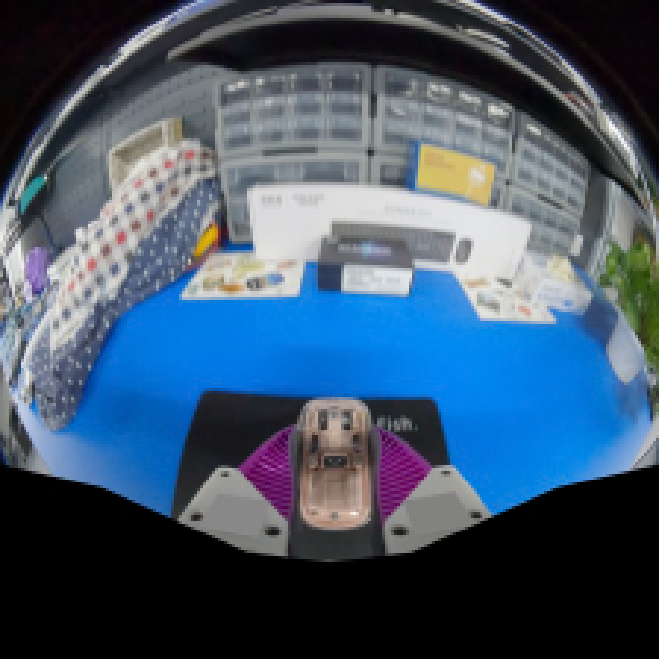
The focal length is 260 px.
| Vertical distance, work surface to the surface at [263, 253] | 1.9 cm |
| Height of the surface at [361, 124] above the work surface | 25.4 cm |
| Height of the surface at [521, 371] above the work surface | 0.0 cm |
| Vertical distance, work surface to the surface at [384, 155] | 19.6 cm |
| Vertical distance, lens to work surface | 23.8 cm |
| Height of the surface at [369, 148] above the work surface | 20.9 cm |
